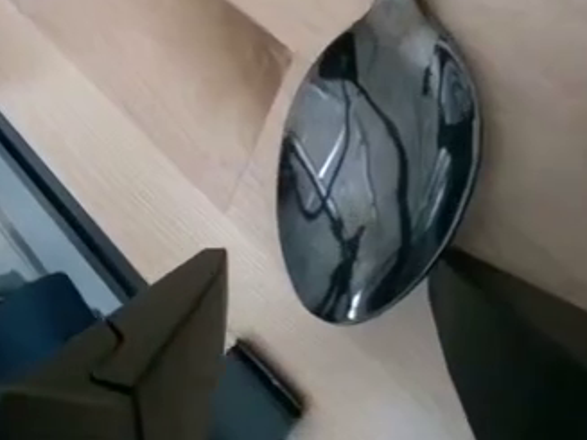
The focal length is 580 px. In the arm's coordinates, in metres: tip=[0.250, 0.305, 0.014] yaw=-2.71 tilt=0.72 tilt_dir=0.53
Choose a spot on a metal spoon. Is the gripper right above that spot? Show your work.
Metal spoon: at (377, 176)
Spot straight below the gripper: (327, 269)
Offset right in the picture ≈ 0.007 m
Offset up in the picture ≈ 0.021 m
Picture right, in the arm's axes = (cos(yaw), sin(yaw)) = (cos(-2.71), sin(-2.71)) = (-0.908, -0.418)
Picture up, in the arm's axes = (-sin(yaw), cos(yaw)) = (0.418, -0.908)
Move = offset right × picture right + offset up × picture up = 0.007 × (-0.908, -0.418) + 0.021 × (0.418, -0.908) = (0.002, -0.022) m
Goal = tip + move = (0.250, 0.305) + (0.002, -0.022) = (0.252, 0.283) m
Length of the move = √(0.002² + (-0.022)²) = 0.022 m
Lined up (within 0.02 m)? 0.022 ≥ 0.02, so no
